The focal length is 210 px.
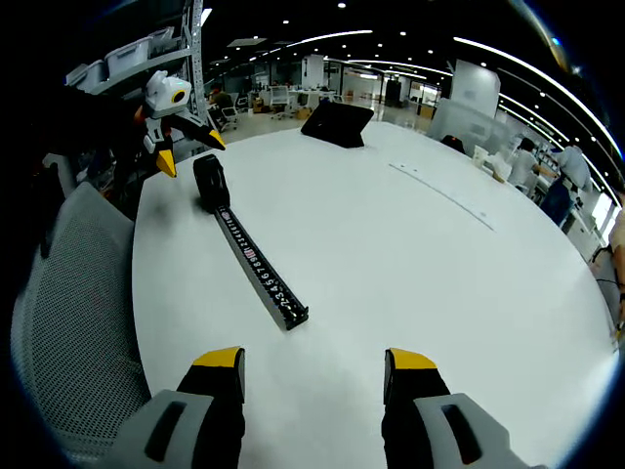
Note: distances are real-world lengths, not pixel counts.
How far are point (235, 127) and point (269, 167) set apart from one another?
12.956 ft

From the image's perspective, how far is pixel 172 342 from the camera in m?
0.163

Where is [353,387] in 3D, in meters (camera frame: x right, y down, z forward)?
(0.032, 0.116, 0.142)

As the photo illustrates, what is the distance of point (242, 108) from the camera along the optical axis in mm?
4076

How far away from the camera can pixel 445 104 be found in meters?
0.745

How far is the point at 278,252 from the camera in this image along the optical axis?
24.8 cm

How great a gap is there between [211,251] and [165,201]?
231 mm

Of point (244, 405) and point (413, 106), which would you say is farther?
point (413, 106)

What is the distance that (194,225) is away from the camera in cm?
28.9

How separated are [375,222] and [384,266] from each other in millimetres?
79

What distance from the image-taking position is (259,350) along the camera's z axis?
0.166 metres

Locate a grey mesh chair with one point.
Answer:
(78, 322)

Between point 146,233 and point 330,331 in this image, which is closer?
point 330,331

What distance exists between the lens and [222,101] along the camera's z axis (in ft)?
11.318

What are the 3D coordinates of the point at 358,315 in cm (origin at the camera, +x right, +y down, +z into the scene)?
(4.2, 6.5, 19.0)

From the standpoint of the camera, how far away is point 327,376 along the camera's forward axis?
0.150 metres

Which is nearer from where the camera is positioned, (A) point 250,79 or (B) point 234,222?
(B) point 234,222

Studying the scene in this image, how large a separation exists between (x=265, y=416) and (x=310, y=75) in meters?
5.826
